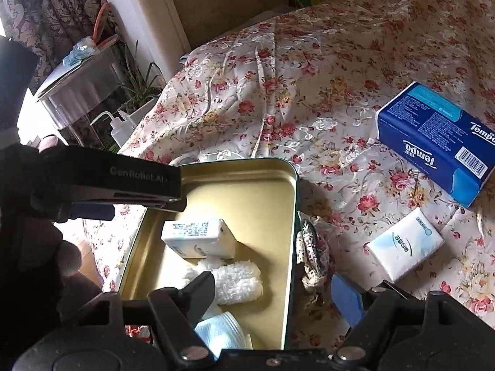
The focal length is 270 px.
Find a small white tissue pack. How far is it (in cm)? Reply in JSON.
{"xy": [198, 238], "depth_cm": 26.9}
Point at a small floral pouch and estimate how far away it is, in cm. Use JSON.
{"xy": [312, 258], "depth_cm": 24.6}
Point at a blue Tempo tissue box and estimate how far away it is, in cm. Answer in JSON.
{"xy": [442, 143], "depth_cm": 24.6}
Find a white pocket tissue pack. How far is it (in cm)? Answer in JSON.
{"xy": [405, 247], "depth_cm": 24.8}
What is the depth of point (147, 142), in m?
0.458
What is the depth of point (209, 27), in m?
0.486
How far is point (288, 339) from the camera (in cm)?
22.1
